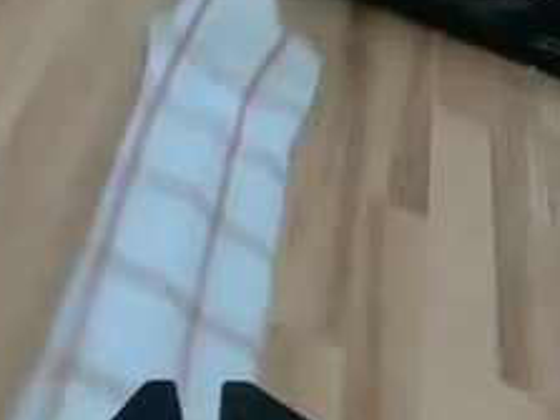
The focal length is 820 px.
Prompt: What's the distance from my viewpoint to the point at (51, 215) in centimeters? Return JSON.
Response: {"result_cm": 45.2}

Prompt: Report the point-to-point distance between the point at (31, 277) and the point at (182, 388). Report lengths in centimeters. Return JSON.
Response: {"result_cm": 10.1}

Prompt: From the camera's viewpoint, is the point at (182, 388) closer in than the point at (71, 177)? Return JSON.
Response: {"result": true}

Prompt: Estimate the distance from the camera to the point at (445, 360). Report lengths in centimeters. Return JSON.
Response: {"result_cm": 48.6}

